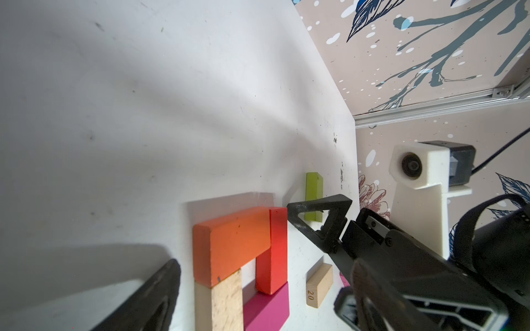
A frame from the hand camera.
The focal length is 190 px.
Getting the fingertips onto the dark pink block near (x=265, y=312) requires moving 0.1 inches to the right, 2.6 inches down and 0.5 inches forward.
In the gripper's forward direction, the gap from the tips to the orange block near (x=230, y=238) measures 0.7 inches.
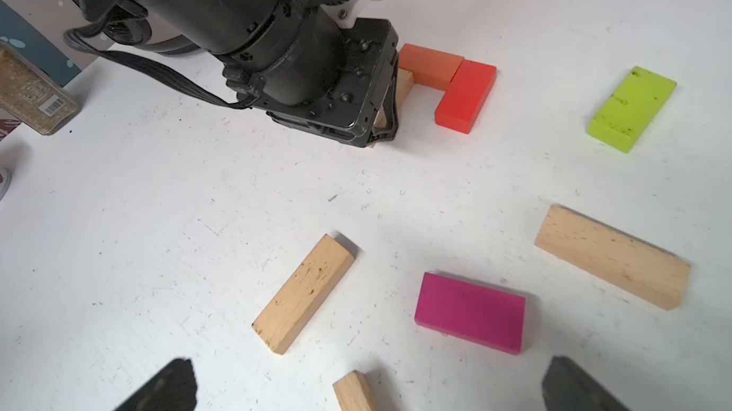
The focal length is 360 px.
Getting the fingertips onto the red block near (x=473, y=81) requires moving 3.3 inches to the right, 0.8 inches up and 9.3 inches forward.
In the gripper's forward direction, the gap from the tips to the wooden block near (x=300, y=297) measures 4.5 inches.
